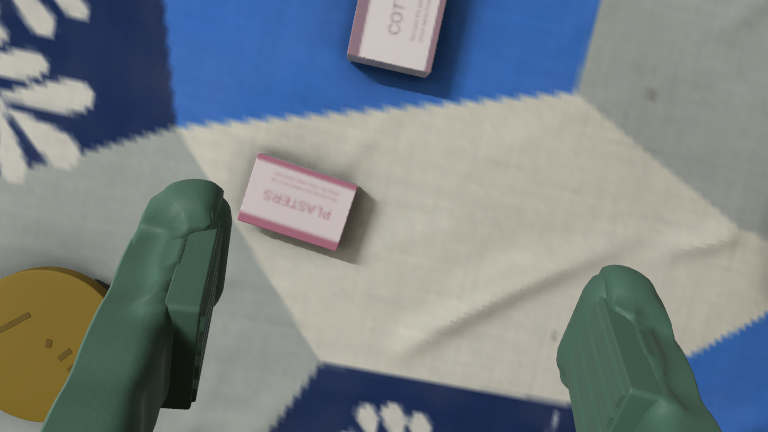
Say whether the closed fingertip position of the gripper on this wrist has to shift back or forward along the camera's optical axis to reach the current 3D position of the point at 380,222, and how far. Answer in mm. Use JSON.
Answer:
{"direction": "forward", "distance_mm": 252}

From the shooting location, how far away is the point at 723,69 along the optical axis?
1.277 feet

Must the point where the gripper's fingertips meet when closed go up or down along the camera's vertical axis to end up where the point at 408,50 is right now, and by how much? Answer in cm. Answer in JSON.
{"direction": "up", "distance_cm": 11.1}

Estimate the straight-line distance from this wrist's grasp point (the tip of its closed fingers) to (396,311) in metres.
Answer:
0.27

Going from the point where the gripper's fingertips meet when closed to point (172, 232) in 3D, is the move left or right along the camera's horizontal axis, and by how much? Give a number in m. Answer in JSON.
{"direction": "left", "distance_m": 0.043}

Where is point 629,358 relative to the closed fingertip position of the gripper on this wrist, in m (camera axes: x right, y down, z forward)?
(0.039, 0.010, -0.027)

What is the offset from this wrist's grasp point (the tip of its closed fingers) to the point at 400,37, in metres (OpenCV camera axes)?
(0.005, -0.118, 0.217)

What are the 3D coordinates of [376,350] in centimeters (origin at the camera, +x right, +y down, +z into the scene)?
(-0.5, 8.8, 39.7)

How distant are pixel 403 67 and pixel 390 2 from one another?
3.7 cm

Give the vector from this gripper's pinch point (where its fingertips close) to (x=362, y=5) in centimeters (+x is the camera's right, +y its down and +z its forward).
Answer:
(-1.7, -13.5, 21.4)

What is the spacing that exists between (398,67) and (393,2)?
36 mm

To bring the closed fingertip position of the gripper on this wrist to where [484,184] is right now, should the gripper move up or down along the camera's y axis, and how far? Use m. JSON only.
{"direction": "up", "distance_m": 0.035}

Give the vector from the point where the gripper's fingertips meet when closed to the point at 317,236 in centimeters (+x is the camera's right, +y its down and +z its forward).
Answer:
(-4.4, -0.3, 23.1)

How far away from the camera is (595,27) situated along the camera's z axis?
1.255ft

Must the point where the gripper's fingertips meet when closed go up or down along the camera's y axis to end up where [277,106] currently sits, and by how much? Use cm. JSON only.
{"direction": "up", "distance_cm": 8.2}

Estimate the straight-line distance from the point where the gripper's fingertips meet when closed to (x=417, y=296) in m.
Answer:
0.26

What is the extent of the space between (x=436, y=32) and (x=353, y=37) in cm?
4.8

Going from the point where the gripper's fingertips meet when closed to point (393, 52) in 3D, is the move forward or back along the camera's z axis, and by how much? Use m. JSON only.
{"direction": "forward", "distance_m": 0.218}

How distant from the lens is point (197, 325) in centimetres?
9.5

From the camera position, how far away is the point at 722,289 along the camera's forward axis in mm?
407
